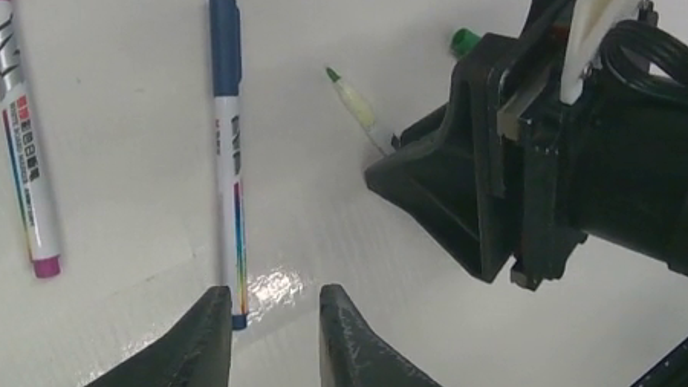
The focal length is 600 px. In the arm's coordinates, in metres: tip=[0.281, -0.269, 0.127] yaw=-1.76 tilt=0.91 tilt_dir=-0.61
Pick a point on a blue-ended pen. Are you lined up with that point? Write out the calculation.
Blue-ended pen: pixel (225, 14)
Going straight down, the gripper lands at: (160, 249)
Offset right in the picture ≈ 0.022 m
Offset up in the picture ≈ 0.096 m
Picture right, in the arm's axes = (cos(yaw), sin(yaw)) = (cos(-1.76), sin(-1.76)) = (-0.188, -0.982)
Picture up, in the arm's axes = (-sin(yaw), cos(yaw)) = (0.982, -0.188)
Move = offset right × picture right + offset up × picture up = 0.022 × (-0.188, -0.982) + 0.096 × (0.982, -0.188) = (0.090, -0.040) m
New position = tip + move = (0.281, -0.269) + (0.090, -0.040) = (0.371, -0.309) m
Distance to move = √(0.090² + (-0.040)²) = 0.098 m
Lined up (within 0.02 m)? 0.098 ≥ 0.02, so no
